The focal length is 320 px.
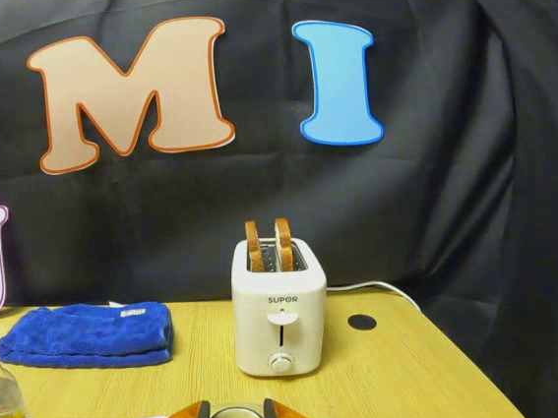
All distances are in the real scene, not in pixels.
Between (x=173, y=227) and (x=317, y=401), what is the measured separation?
0.45 metres

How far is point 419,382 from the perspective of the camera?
1.185 ft

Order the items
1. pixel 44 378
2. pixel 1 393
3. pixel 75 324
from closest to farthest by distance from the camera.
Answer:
1. pixel 1 393
2. pixel 44 378
3. pixel 75 324

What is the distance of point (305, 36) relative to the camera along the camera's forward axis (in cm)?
55.4

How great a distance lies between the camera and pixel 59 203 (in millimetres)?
542

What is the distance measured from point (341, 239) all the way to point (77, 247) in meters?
0.56

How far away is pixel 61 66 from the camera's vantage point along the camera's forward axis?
0.46 m

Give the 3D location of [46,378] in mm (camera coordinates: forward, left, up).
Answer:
(331, 371, -290)

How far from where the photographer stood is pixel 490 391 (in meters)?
0.31

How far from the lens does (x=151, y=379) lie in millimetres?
373

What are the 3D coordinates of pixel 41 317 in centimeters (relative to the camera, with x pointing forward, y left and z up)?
(45.9, 47.0, -22.1)

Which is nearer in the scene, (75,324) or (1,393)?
(1,393)

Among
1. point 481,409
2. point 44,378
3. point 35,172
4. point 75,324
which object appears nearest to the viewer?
point 481,409

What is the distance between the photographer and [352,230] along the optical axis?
63.2cm

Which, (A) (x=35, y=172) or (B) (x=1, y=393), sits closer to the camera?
(B) (x=1, y=393)

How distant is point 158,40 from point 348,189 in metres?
0.50

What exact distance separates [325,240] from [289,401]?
0.37 metres

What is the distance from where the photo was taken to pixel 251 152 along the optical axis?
0.60 meters

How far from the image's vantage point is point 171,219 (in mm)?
605

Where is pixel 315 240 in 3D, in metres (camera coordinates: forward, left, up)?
(0.633, -0.074, -0.070)

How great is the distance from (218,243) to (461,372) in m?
0.53

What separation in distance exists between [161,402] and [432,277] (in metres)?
0.63

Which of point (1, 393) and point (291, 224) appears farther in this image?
point (291, 224)
